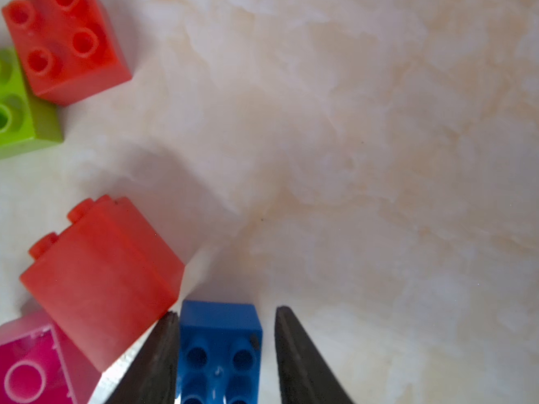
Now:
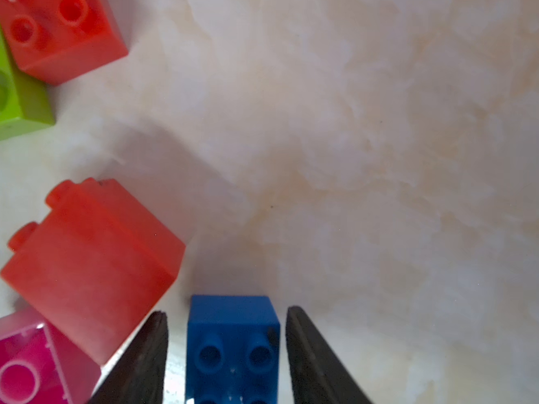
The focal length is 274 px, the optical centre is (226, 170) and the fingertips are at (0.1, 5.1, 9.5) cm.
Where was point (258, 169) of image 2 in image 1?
[250, 185]
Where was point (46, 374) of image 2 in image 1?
[51, 373]
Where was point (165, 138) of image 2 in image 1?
[166, 156]
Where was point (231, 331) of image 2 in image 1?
[217, 335]
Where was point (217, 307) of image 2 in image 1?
[206, 312]
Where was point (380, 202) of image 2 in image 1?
[361, 216]
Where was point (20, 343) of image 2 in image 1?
[27, 346]
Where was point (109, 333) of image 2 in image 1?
[111, 342]
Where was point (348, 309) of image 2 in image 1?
[332, 315]
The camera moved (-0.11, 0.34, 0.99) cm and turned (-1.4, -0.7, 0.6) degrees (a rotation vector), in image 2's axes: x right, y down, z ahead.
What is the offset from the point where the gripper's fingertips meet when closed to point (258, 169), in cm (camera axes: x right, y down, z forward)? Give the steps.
Same point in image 1: (250, 185)
Lens distortion: small
Without the rotation = (250, 185) rotated by (1.4, 0.7, -0.6) degrees = (253, 178)
Disparity in y = 178 - 169 = 9 px, too small to triangulate
Depth by eye ~ 11.3 cm
Right of the camera = (x - centre x) * depth / focal length = (258 - 226) * 11.3 / 274 = 1.3 cm
Down from the camera = (y - centre y) * depth / focal length = (169 - 170) * 11.3 / 274 = 0.0 cm
From the fingertips = (right, down, depth) - fingertips = (1.3, 0.0, 11.3) - (0.1, 5.1, 9.5) = (1.2, -5.1, 1.8) cm
Would closing now pinch that exact spot? no
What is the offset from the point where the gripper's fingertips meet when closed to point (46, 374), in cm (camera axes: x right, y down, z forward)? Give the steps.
Same point in image 1: (51, 373)
Lens distortion: small
Without the rotation = (51, 373) rotated by (1.4, 0.7, -0.6) degrees = (61, 363)
Disparity in x = 61 - 46 = 15 px
Pixels from centre = 61 - 226 = -165 px
Depth = (focal length * move right - pixels from centre * move ahead) / disparity = (274 * (-0.11) - (-165) * 0.99) / 15 = (-30.14 - (-163.35)) / 15 = 133.21 / 15 = 8.9 cm
Right of the camera ~ -5.8 cm
Down from the camera ~ 6.2 cm
From the fingertips = (right, down, depth) - fingertips = (-5.8, 6.2, 8.9) - (0.1, 5.1, 9.5) = (-5.9, 1.1, -0.6) cm
Would closing now pinch that exact spot? no
